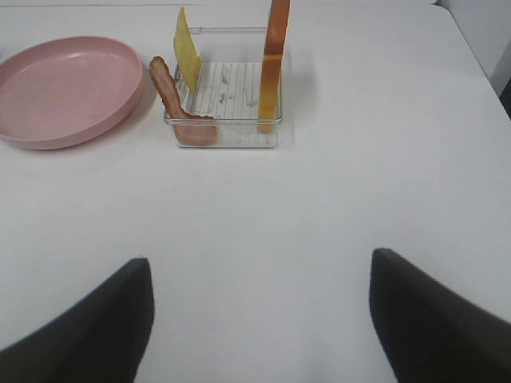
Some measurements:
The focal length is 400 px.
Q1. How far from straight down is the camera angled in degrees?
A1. 37

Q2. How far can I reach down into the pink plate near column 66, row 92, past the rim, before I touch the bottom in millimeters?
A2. 23

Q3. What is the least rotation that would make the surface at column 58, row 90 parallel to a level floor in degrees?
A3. 1

